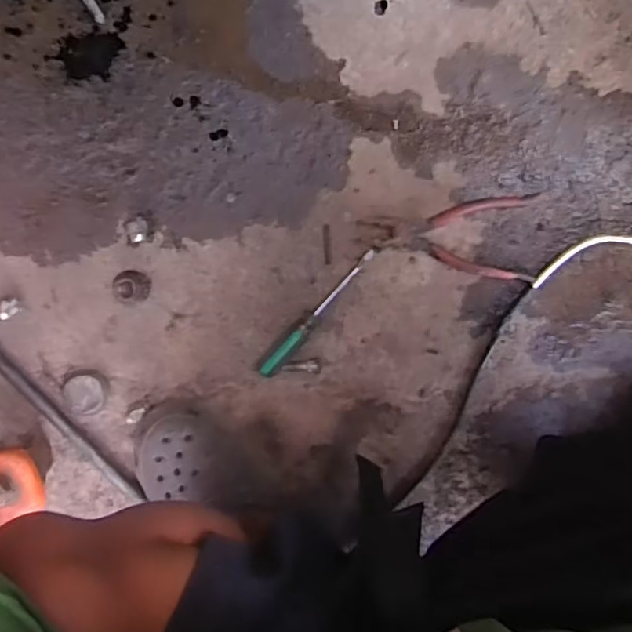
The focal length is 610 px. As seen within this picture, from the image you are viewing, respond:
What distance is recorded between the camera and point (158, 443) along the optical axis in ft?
2.168

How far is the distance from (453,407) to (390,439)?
82mm

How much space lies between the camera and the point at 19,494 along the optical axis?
628 millimetres

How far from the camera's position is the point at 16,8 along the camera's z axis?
681mm

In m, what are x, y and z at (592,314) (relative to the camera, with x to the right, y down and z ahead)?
(0.309, -0.001, 0.681)

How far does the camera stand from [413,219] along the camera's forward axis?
0.695 metres

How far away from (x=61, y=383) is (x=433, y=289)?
1.456 feet

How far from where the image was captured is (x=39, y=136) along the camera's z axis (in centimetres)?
69.3

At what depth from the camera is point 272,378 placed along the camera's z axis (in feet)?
2.311

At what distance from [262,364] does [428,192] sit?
0.273 metres

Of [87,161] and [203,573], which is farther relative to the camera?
[87,161]

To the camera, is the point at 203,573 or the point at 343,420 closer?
the point at 203,573

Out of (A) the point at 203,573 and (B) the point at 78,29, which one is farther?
(B) the point at 78,29

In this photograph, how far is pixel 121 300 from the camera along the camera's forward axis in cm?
69.7

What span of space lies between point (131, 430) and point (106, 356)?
0.091 m

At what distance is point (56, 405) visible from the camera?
0.715 m

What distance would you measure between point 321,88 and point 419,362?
329 mm

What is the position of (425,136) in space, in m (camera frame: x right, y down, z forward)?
(0.121, -0.199, 0.678)

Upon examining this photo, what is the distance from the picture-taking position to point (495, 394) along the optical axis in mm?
710

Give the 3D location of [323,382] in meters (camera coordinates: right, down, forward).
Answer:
(0.009, 0.077, 0.706)

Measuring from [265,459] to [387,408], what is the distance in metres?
0.154
